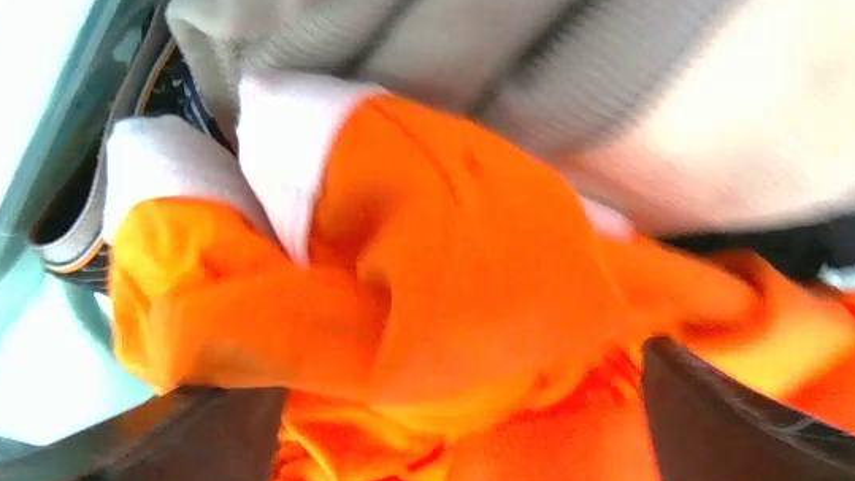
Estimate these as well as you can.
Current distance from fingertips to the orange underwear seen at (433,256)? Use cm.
5.5
